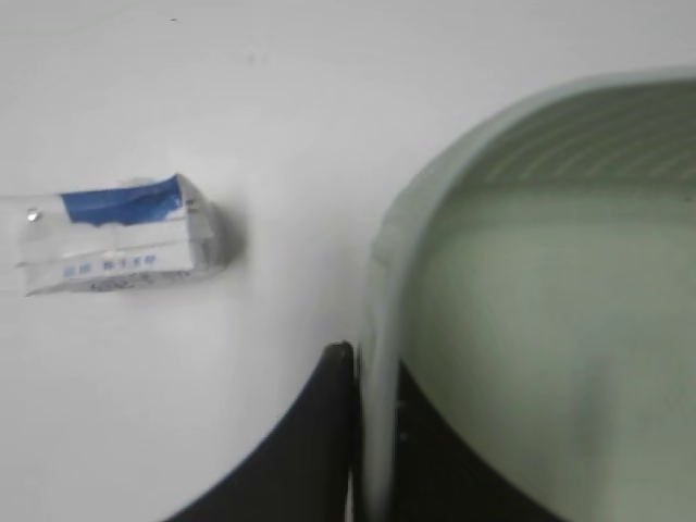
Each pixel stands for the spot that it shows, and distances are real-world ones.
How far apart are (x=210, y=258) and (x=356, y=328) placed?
10.0 cm

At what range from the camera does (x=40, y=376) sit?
287 mm

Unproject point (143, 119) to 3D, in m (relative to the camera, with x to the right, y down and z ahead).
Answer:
(-0.117, -0.071, 0.301)

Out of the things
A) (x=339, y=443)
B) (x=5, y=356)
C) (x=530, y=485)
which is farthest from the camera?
(x=5, y=356)

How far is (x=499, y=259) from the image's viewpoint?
17.2 cm

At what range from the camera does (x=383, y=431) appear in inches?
3.38

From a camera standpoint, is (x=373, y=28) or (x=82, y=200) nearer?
(x=82, y=200)

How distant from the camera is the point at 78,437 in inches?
11.32

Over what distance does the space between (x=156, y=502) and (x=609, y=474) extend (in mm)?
230

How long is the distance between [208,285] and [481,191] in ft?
0.590

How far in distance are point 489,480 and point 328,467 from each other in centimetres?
2.2

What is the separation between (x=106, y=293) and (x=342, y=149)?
0.504ft

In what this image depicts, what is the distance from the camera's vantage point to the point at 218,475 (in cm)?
29.4

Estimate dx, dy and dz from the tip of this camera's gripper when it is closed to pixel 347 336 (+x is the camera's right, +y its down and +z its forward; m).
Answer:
(-0.004, 0.020, 0.186)

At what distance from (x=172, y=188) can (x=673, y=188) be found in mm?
178

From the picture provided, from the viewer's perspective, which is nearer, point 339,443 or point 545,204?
point 339,443

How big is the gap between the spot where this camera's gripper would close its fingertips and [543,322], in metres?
0.080

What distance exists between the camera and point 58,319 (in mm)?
290

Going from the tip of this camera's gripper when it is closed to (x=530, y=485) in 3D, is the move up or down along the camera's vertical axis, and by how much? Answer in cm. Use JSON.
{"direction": "down", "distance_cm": 4.3}

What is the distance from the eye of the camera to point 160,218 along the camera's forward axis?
19.7cm

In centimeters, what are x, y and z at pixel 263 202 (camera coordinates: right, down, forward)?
(-5.0, -2.5, 30.6)

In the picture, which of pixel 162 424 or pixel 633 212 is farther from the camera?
pixel 162 424

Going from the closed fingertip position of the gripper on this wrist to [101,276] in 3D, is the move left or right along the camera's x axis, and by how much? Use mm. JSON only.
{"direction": "left", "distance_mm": 93}

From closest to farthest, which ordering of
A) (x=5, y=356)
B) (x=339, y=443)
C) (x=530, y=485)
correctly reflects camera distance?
(x=339, y=443) < (x=530, y=485) < (x=5, y=356)

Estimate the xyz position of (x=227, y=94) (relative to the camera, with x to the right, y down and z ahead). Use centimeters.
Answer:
(-7.1, -8.7, 30.7)

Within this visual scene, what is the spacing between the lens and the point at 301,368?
302 millimetres

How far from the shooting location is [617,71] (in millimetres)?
334
